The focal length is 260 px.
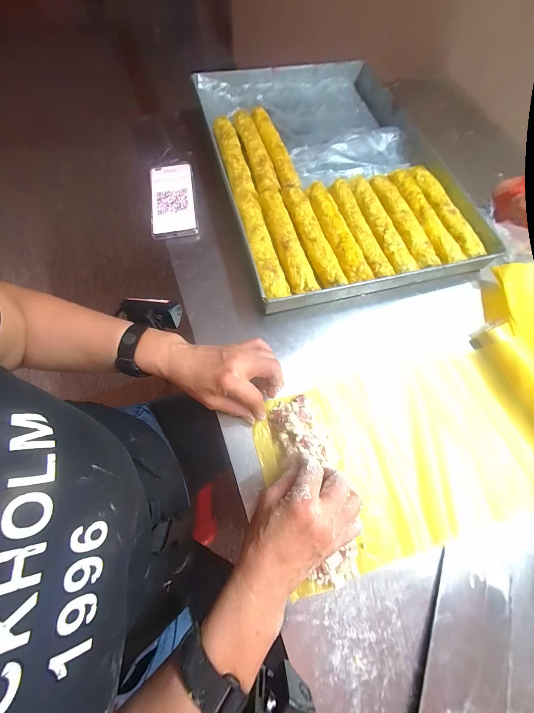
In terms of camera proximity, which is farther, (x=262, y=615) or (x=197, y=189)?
(x=197, y=189)

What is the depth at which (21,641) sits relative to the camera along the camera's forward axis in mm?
135

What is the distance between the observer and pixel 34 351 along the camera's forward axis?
0.28 m

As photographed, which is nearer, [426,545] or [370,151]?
[426,545]

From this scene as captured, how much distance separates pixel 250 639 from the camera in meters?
0.21

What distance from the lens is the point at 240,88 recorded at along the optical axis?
57.6 cm

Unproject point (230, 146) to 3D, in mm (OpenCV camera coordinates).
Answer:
(-67, -385, 484)

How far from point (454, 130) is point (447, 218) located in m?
0.31

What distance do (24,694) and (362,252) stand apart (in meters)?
0.51

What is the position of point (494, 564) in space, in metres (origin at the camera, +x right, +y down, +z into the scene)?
(0.258, 0.235, 0.300)

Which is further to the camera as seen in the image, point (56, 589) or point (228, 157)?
point (228, 157)

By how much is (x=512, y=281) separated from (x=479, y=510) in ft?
1.09

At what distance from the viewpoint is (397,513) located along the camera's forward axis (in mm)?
305

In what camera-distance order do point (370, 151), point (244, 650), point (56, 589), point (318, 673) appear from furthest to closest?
1. point (370, 151)
2. point (318, 673)
3. point (244, 650)
4. point (56, 589)

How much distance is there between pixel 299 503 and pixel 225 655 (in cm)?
11.9

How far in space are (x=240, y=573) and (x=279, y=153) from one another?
1.994 ft

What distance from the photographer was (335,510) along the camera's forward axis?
23.7 cm

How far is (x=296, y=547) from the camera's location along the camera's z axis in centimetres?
22.3

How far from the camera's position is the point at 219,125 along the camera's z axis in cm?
50.3

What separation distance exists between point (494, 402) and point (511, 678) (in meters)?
0.28

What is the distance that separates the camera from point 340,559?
27.6 cm

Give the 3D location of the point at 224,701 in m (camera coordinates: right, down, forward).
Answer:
(-0.031, 0.248, 0.190)

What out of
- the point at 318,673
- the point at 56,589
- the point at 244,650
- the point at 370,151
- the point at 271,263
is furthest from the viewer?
the point at 370,151
